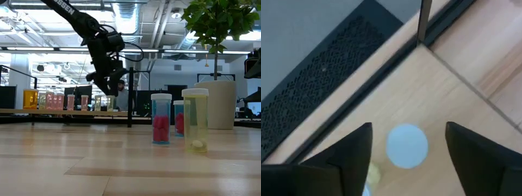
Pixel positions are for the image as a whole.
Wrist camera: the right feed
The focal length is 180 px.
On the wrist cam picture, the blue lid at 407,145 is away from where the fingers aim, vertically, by 7 mm down.
